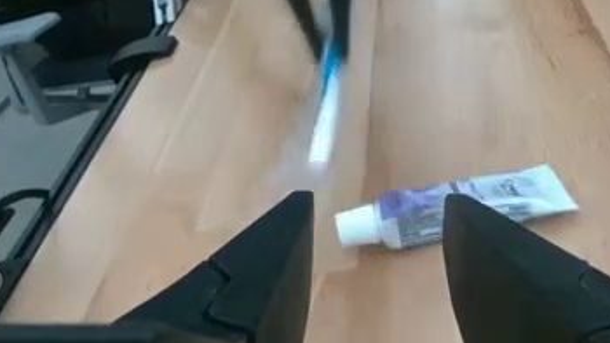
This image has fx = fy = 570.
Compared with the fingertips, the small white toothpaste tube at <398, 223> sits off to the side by 1.7 cm right.
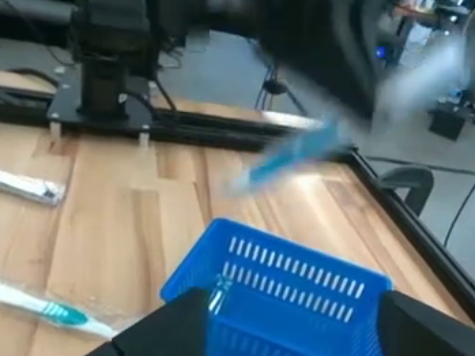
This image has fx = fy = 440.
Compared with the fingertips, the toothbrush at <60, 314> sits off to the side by 15.2 cm left.
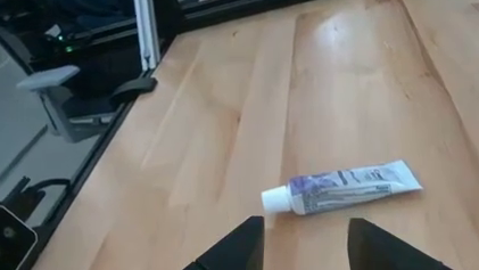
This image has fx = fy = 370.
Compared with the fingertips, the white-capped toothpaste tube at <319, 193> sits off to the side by 1.6 cm right.
